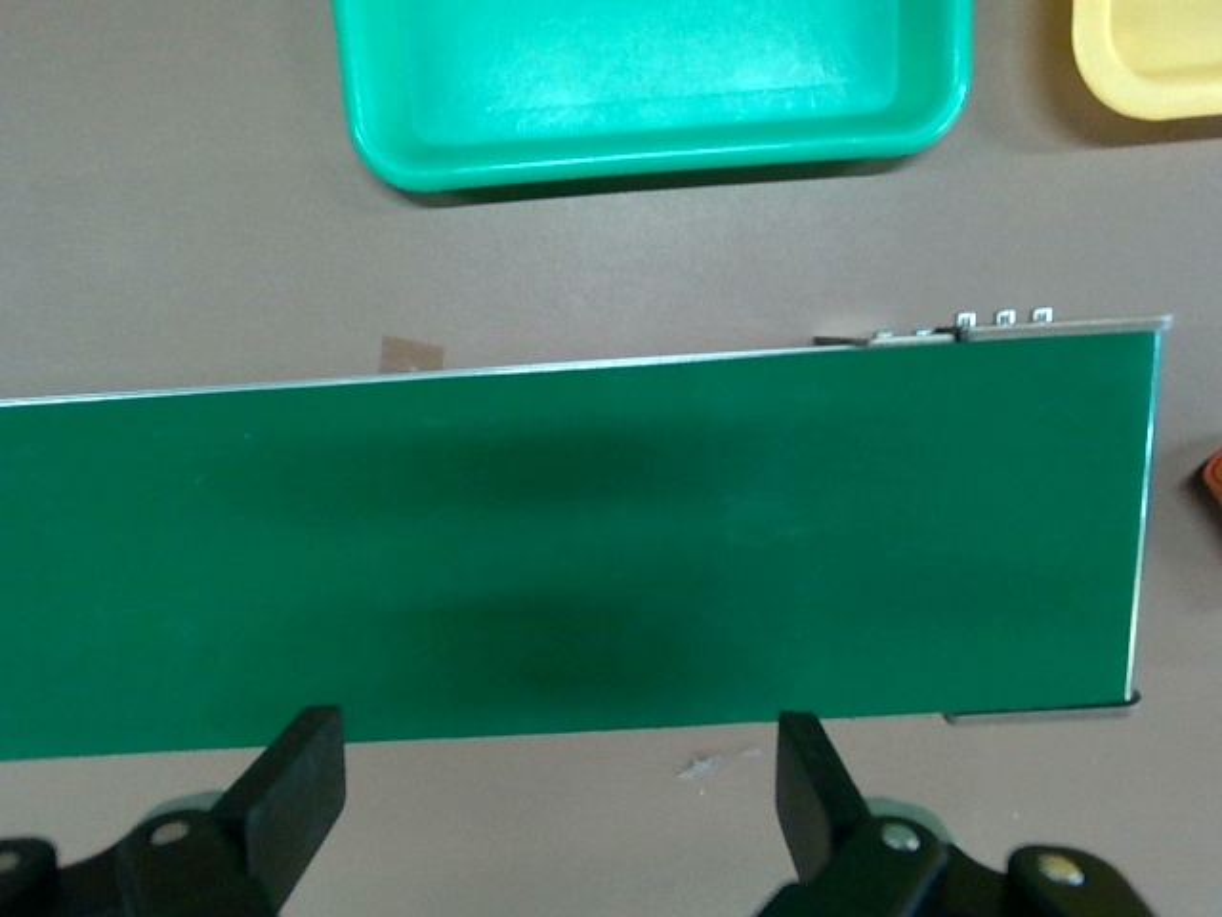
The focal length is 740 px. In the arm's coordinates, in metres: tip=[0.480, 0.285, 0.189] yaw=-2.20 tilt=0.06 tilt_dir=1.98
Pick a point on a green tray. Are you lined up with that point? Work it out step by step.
Green tray: pixel (468, 94)
Going straight down, the gripper lands at: (594, 562)
Offset right in the image ≈ -0.054 m
Offset up in the image ≈ 0.192 m
Image right, in the arm's axes = (cos(yaw), sin(yaw)) = (cos(-2.20), sin(-2.20)) = (-0.589, -0.808)
Image up, in the arm's axes = (-sin(yaw), cos(yaw)) = (0.808, -0.589)
Move = offset right · image right + offset up · image up = -0.054 · (-0.589, -0.808) + 0.192 · (0.808, -0.589) = (0.187, -0.069) m
Goal = tip + move = (0.480, 0.285) + (0.187, -0.069) = (0.667, 0.216) m
Length of the move = √(0.187² + (-0.069)²) = 0.199 m
Lined up (within 0.02 m)? 0.199 ≥ 0.02, so no
